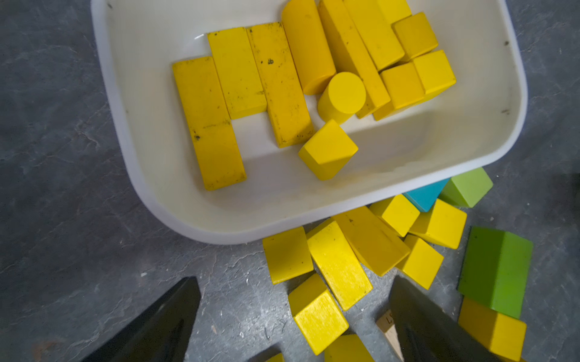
Question: How far forward, along the gripper's axis, is the white tub at (452, 134) from the tips of the jaws, in millimetres? A rough figure will do. Just the number.
Answer: 99

Question: How far the fingers are from the yellow bar at (232, 54), in millimetres? A rough figure will do. Just the number.
Answer: 155

Question: How far forward of the tool tip is the yellow block at (218, 156), along the tool axis, in millimetres? A rough figure will do. Just the number.
Answer: 74

Question: How far must the arm move sideways so the gripper is aligned with the yellow block at (218, 156), in millimetres? A rough figure will do. Just the number. Positive means left.
Answer: +53

Question: Give me the side offset to the white tub at (452, 134), measured from the fingertips. (Unit: millimetres) A rough figure will do. Just the number. Count left as positive.
Answer: -130

